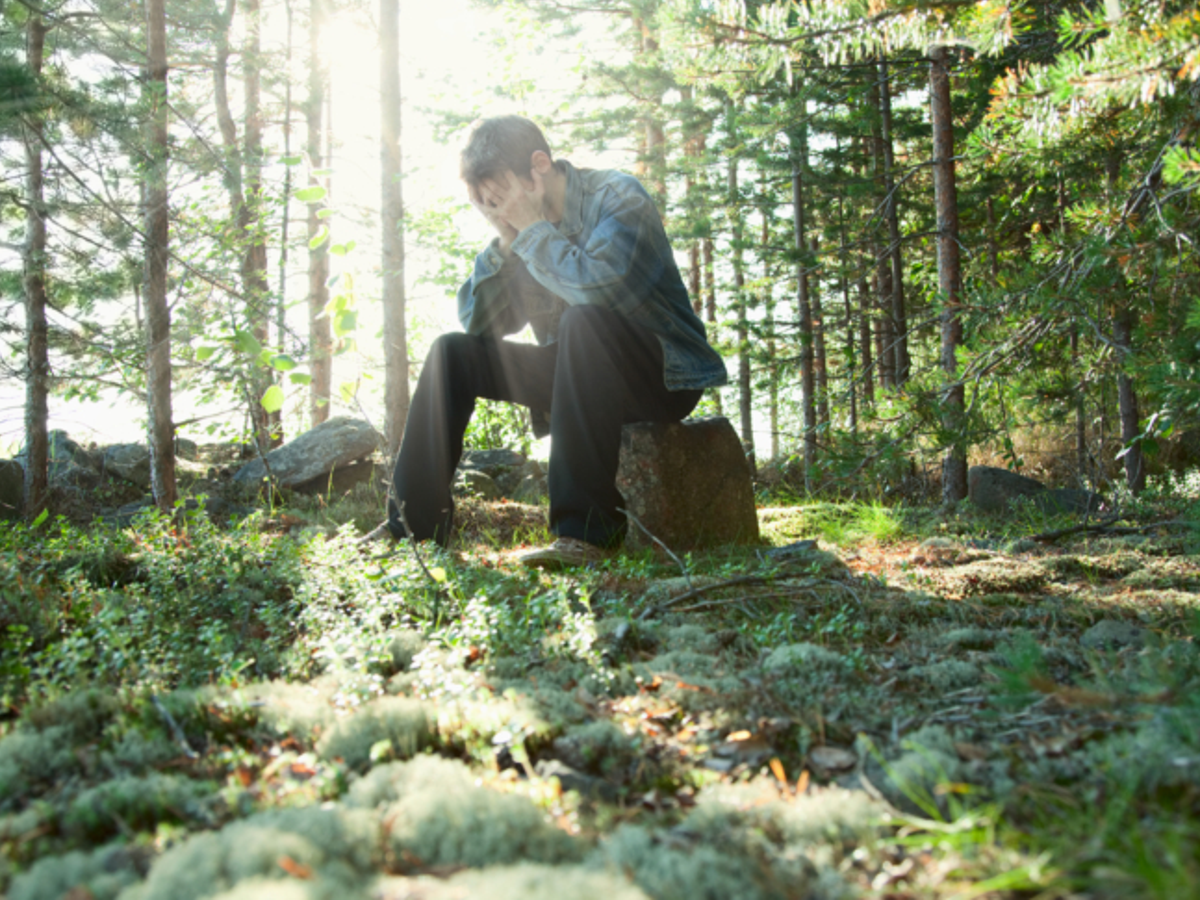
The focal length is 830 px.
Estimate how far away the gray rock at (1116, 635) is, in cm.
218.9
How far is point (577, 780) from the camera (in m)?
1.49
